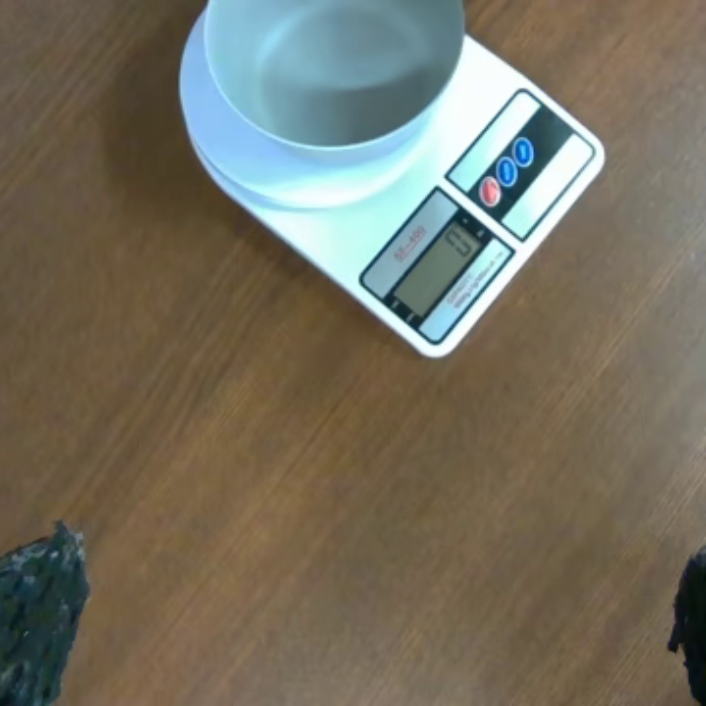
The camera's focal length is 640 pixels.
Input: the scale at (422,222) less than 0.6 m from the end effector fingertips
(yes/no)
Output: yes
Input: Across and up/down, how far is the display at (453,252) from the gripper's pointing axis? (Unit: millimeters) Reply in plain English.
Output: To line the gripper up with the display at (453,252) in its own frame, it should move 34 mm to the right and 29 mm down.
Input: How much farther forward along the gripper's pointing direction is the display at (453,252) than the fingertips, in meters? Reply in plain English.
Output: Projected onto the approach axis, the distance from the fingertips to the display at (453,252) comes to 0.260 m.
